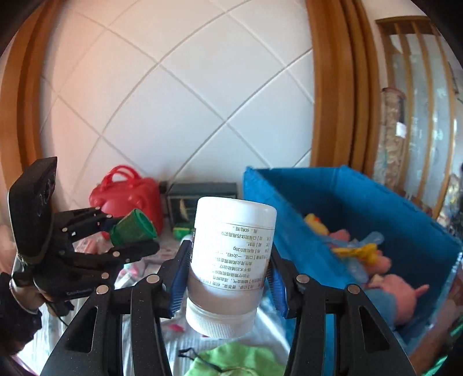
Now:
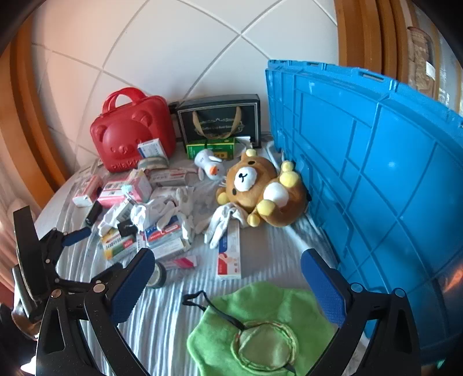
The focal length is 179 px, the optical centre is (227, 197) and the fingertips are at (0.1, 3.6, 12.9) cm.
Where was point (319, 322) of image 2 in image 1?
[276, 368]
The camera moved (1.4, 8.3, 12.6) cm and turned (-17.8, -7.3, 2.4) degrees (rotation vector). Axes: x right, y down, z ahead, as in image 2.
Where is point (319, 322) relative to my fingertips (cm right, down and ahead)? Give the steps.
Match in image 1: (276, 368)
Lens distortion: too large to triangulate
Estimated depth: about 19.1 cm
Right of the camera: about 13.7 cm
Down from the camera: about 18.8 cm
From the fingertips = (right, down, depth) - fingertips = (13.7, 18.8, 19.1) - (0.1, 3.6, 12.9) = (13.6, 15.2, 6.2) cm
Would the fingertips close on that exact spot? no
